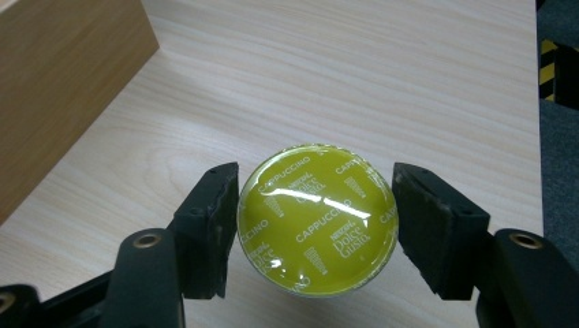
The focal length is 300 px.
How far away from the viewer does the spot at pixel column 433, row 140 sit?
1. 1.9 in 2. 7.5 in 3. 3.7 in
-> 2. 7.5 in
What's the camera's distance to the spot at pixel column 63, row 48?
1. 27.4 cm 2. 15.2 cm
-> 2. 15.2 cm
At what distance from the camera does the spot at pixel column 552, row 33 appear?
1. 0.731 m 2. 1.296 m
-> 2. 1.296 m
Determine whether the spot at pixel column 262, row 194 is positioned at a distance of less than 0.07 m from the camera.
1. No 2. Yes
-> 1. No
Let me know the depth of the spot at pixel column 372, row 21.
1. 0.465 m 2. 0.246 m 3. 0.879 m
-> 2. 0.246 m
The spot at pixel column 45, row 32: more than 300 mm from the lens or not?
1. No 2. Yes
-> 1. No
